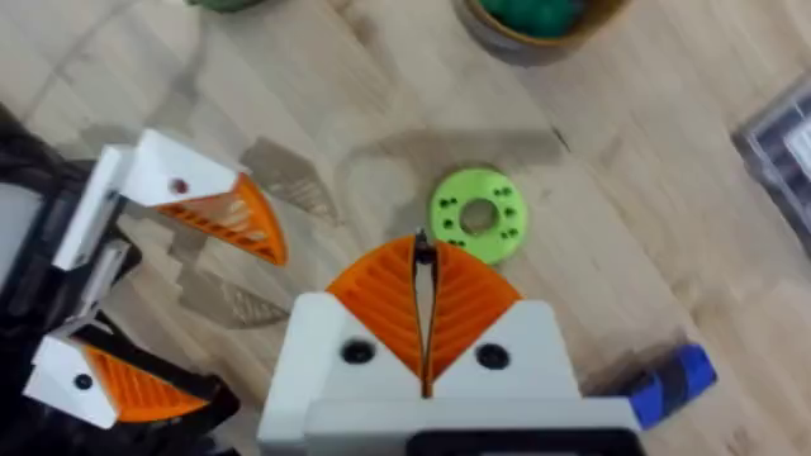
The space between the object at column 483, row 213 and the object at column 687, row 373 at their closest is 17 cm.
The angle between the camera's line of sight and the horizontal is 78 deg.
